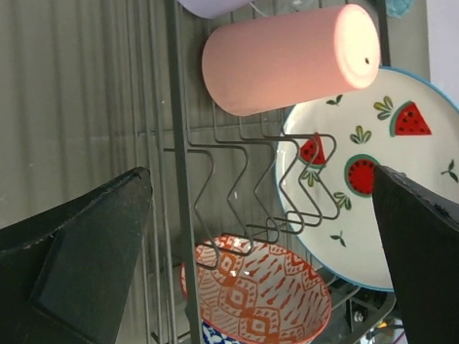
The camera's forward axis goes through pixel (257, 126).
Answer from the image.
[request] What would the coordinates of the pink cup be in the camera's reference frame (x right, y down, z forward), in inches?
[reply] [0.4, -1.9, 11.2]
